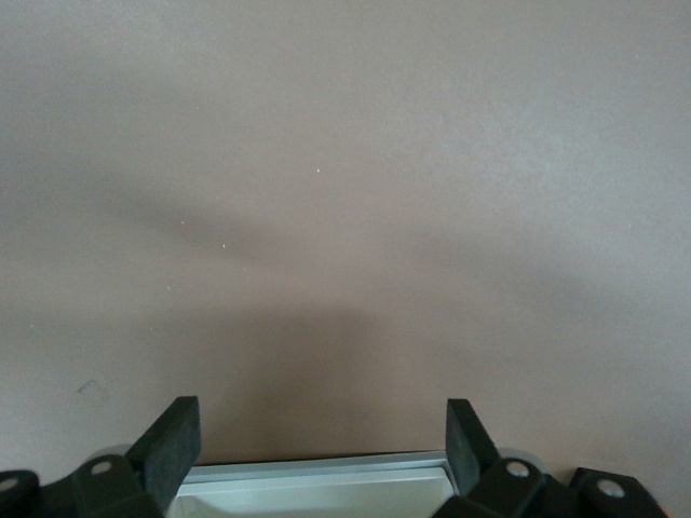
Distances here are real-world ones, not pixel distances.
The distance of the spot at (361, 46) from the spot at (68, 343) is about 13.2 inches.
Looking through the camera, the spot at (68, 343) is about 13.8 inches away.
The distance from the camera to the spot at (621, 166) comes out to 13.1 inches.
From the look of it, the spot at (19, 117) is 11.6 inches from the camera.
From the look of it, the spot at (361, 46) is 11.5 inches from the camera.
